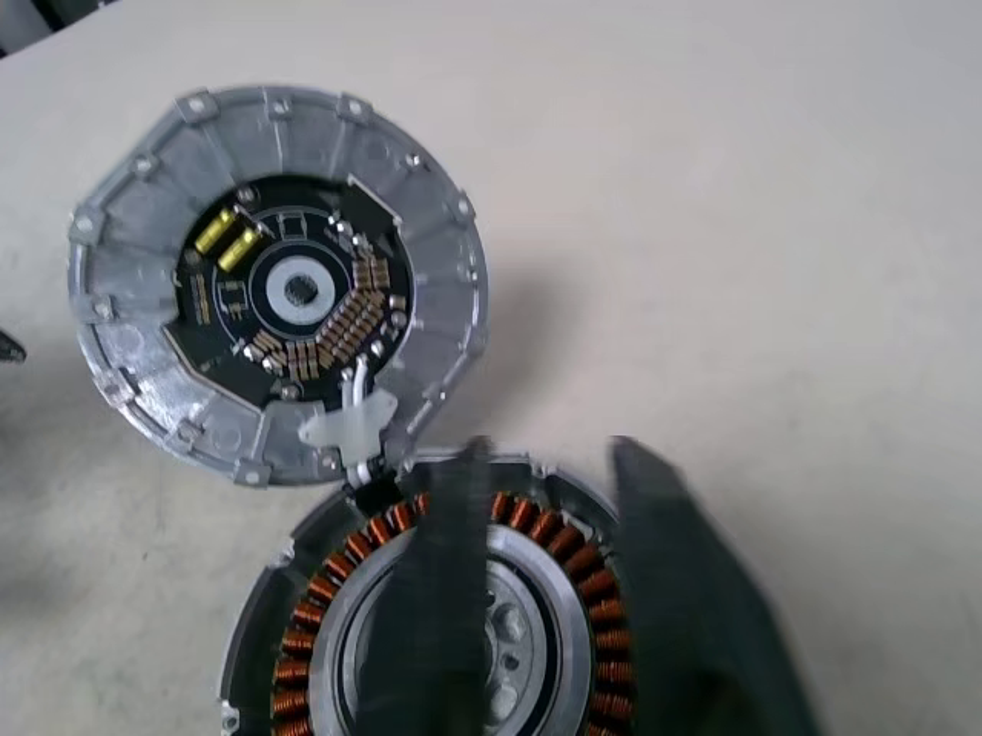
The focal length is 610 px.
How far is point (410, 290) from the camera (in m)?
0.13
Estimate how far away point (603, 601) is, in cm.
9.9
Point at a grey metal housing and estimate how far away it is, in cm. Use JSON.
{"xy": [223, 138], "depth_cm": 11.2}
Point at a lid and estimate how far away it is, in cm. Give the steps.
Location: (278, 276)
Opposite edges: (132, 152), (426, 422)
Span in the image = sqrt((426 - 132)^2 + (422 - 152)^2) = 399 px
Physical span: about 7.3 cm
Depth = focal length * physical span / span in the image = 610 * 7.3 / 399 = 11.2 cm
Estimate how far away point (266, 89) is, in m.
0.11
